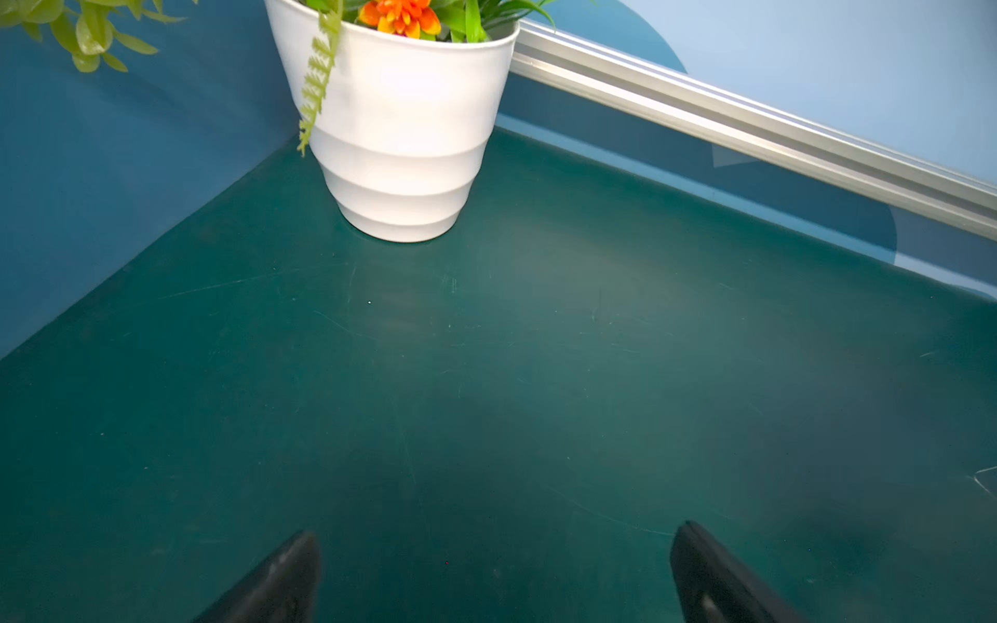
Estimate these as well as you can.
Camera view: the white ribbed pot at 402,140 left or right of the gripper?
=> That's left.
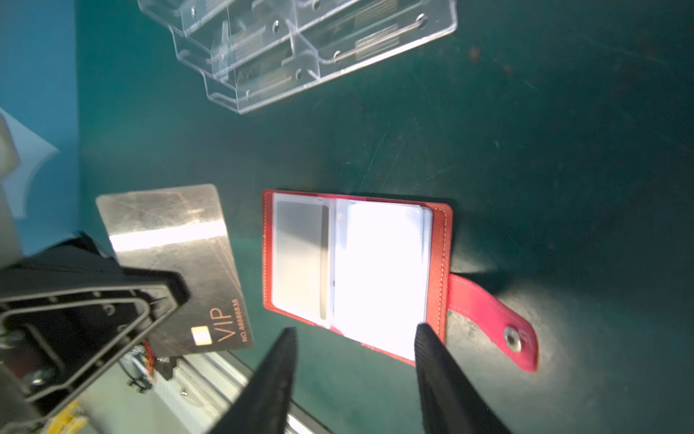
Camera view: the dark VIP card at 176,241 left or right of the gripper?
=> That's left.
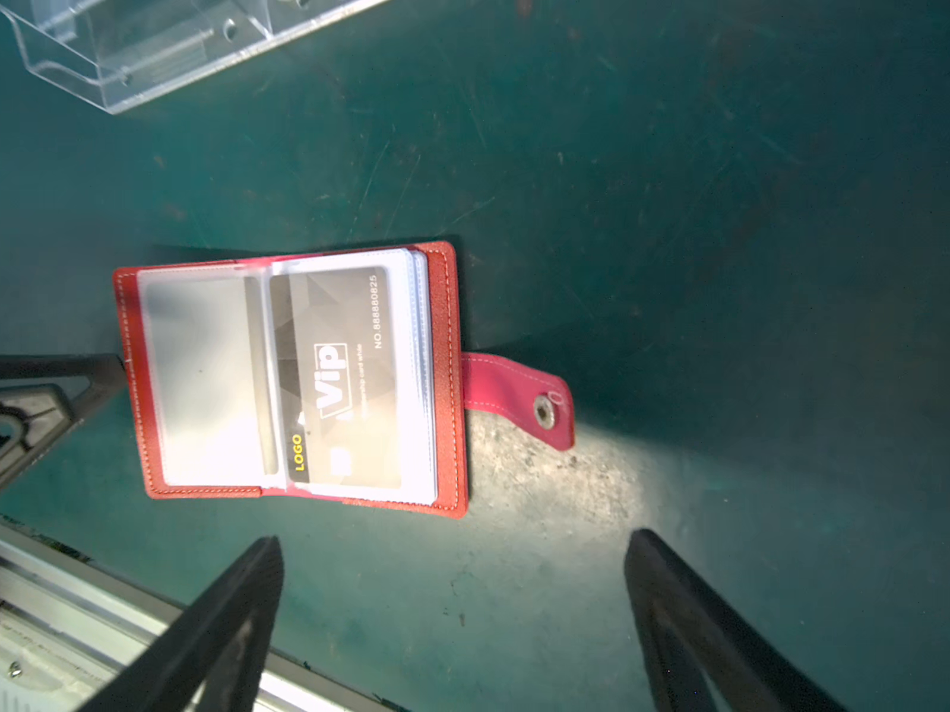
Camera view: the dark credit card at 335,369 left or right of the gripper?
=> That's left.
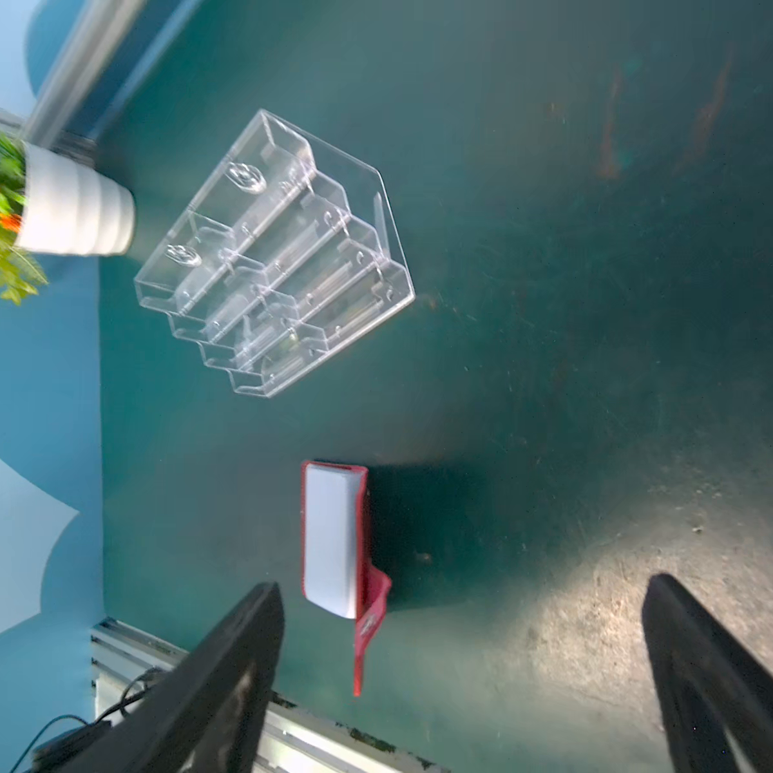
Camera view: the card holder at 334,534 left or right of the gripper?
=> That's left.
